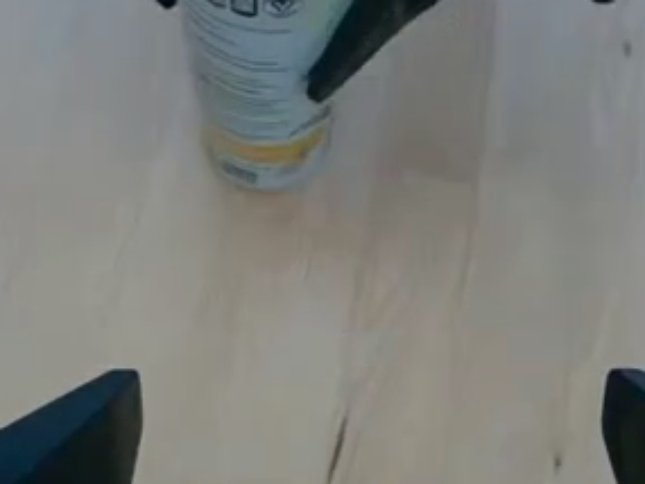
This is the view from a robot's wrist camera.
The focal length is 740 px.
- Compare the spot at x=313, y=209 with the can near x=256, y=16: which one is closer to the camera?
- The can near x=256, y=16
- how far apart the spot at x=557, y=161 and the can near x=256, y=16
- 7 inches
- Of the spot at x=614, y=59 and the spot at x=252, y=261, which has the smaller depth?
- The spot at x=252, y=261
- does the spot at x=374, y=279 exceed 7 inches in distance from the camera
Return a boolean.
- True
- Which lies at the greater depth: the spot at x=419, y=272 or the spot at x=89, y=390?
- The spot at x=419, y=272
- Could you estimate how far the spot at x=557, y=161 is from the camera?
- 13 inches
